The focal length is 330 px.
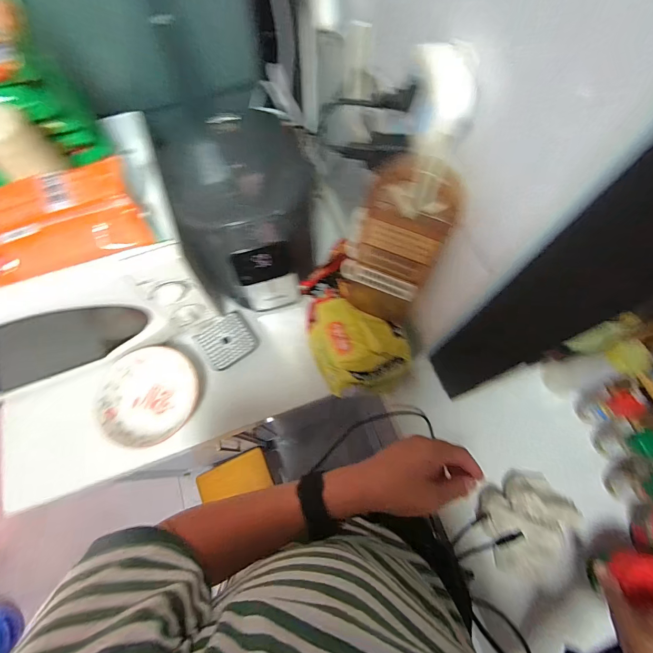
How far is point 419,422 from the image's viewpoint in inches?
24.96

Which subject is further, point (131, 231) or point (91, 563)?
point (131, 231)

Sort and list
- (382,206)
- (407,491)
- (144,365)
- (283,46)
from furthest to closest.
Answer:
(144,365) → (283,46) → (382,206) → (407,491)

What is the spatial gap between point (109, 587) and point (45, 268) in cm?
42.4

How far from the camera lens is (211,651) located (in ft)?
0.571

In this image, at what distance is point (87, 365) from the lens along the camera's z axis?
64.0 cm

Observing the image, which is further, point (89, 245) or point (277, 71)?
point (277, 71)

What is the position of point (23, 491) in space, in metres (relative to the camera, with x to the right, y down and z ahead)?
(-0.561, 0.306, 0.611)

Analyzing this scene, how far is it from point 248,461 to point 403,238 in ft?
3.334

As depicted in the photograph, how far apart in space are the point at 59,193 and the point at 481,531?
0.797 meters

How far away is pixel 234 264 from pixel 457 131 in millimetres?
311

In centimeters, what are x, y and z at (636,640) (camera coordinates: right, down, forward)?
(36.9, 37.4, 40.2)

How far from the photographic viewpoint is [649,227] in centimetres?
44.0

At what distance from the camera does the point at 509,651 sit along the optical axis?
48.5 cm

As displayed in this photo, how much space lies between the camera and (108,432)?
582mm

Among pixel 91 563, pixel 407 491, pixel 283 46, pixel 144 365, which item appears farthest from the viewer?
pixel 144 365

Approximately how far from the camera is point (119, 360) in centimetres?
61.9

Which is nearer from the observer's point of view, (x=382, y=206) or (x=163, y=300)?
(x=382, y=206)

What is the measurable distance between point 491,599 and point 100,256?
78.0 cm

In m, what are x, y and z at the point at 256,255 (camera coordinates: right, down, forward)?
(-0.099, -0.100, 0.470)

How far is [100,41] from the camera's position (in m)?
0.604

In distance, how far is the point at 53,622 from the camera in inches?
6.92

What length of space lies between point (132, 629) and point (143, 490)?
1.271 m
